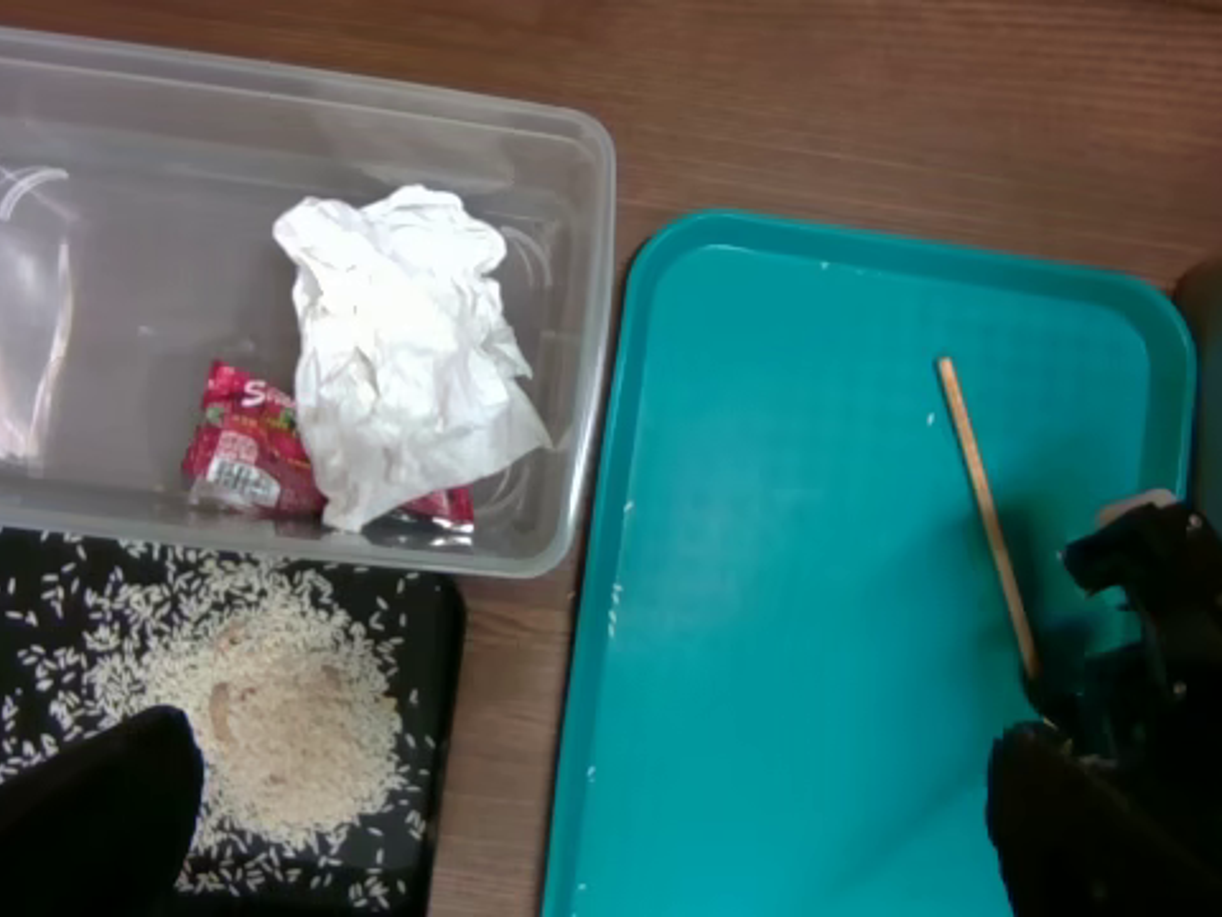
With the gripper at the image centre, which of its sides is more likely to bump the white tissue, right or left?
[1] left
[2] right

1

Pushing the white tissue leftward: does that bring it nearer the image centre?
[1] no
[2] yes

1

